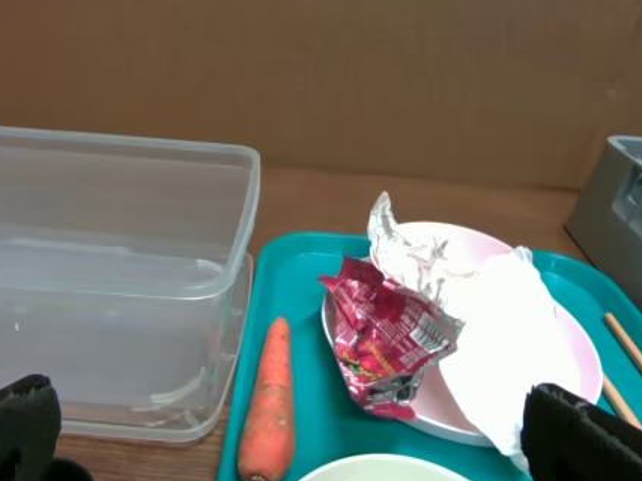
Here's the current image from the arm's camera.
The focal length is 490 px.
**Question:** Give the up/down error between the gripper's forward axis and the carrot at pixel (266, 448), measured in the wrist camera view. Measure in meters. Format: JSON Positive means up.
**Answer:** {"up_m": -0.131}

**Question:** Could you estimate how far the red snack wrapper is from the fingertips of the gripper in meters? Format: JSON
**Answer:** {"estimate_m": 0.215}

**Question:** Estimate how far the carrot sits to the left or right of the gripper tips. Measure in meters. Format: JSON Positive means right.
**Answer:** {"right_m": -0.012}

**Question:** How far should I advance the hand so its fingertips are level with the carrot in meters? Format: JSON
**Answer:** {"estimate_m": 0.098}

